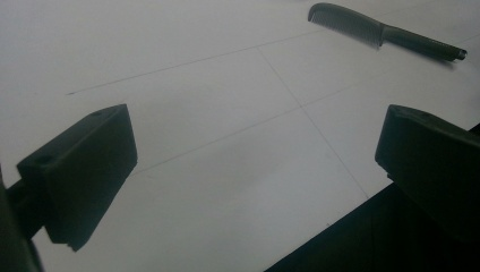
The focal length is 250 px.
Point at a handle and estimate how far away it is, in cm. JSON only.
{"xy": [409, 40], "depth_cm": 33.5}
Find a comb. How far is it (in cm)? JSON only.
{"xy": [331, 15], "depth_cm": 33.8}
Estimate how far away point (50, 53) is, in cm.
22.8
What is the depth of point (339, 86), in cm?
28.1
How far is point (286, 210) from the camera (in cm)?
19.9
